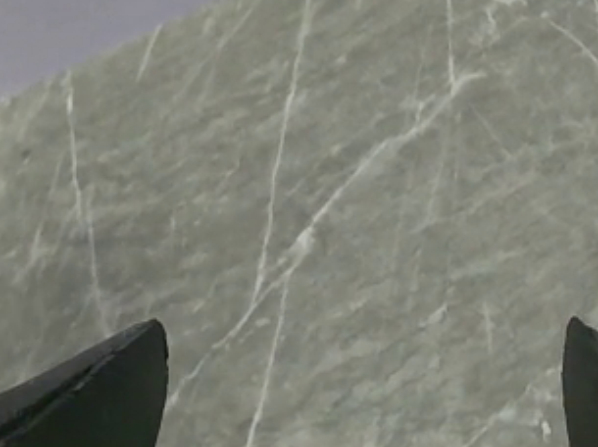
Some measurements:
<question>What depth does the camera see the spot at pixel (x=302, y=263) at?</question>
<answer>Approx. 0.456 metres.</answer>
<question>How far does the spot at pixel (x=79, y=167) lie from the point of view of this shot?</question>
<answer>Approx. 0.608 metres.</answer>
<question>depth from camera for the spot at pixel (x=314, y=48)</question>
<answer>Approx. 0.555 metres.</answer>
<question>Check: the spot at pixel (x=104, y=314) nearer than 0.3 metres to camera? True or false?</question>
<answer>False.</answer>
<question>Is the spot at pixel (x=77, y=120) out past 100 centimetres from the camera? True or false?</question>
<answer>False.</answer>
